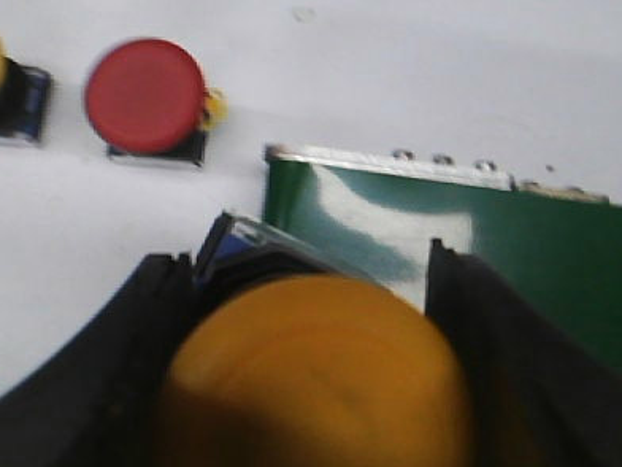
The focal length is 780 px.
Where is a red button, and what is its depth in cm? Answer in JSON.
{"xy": [148, 84], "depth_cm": 24.6}
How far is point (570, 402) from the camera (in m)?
0.078
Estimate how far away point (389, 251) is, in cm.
24.7
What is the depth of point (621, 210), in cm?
25.5
